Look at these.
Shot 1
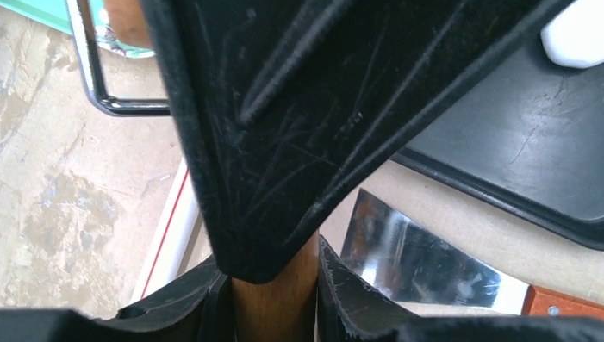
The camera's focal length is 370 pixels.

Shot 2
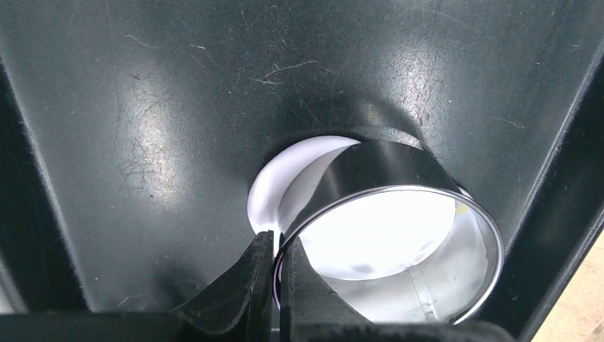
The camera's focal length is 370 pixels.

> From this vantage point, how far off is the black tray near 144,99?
That's 13.3 cm.
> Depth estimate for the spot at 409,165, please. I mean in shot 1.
About 24.9 cm.
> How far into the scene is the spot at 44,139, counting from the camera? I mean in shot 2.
13.8 cm or so.
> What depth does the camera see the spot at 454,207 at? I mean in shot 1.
The camera is 26.0 cm from the spot at 454,207.
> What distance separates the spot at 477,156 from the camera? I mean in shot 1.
The spot at 477,156 sits about 25.8 cm away.
